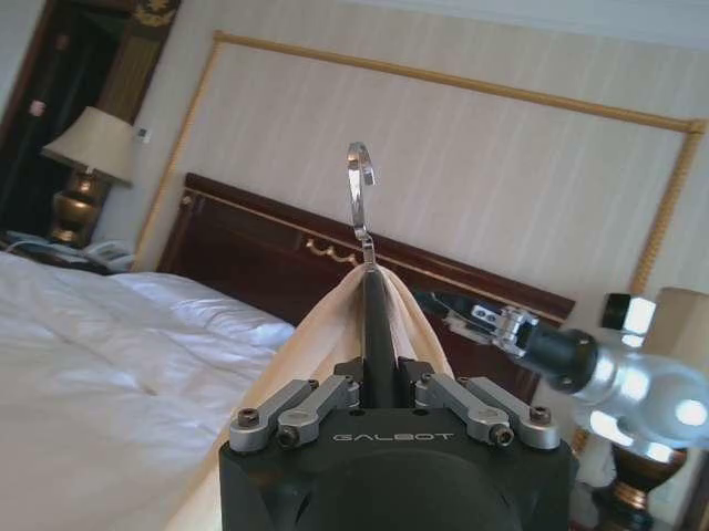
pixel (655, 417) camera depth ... 0.42 metres
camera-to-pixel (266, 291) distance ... 2.09 metres
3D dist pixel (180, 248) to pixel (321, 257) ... 0.82 metres
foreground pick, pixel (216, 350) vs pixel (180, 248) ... pixel (216, 350)
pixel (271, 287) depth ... 2.08 metres
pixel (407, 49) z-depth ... 2.07 metres
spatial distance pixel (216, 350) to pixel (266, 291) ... 0.91 metres
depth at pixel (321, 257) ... 2.02 metres
